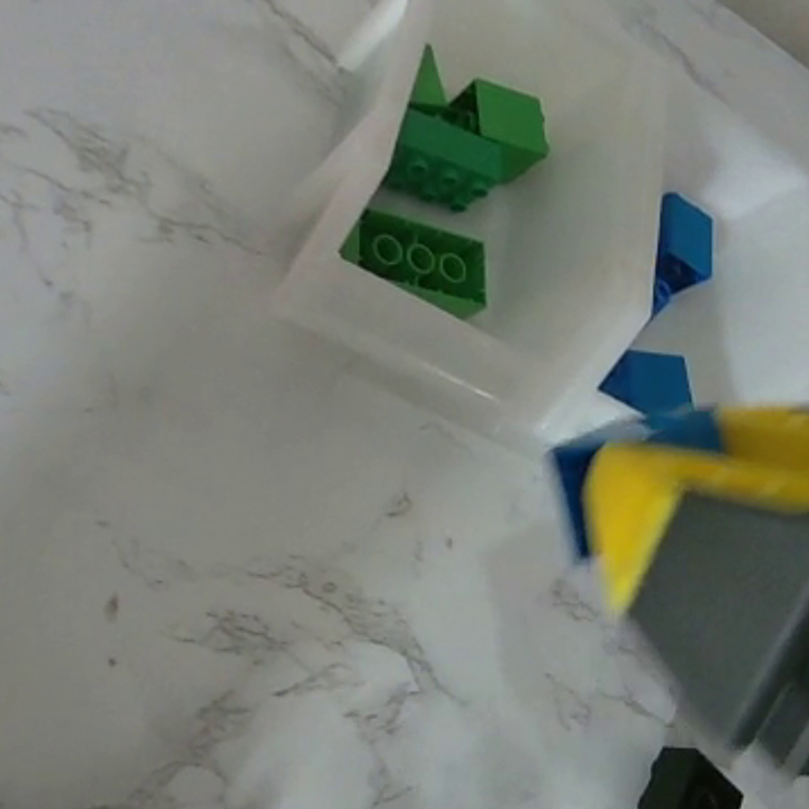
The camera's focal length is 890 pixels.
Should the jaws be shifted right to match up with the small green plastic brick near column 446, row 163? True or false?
true
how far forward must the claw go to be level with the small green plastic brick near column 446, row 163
Roughly 29.6 cm ahead of the tips.
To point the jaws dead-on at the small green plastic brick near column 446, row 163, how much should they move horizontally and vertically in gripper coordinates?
Move 1.6 cm to the right and 5.8 cm down.
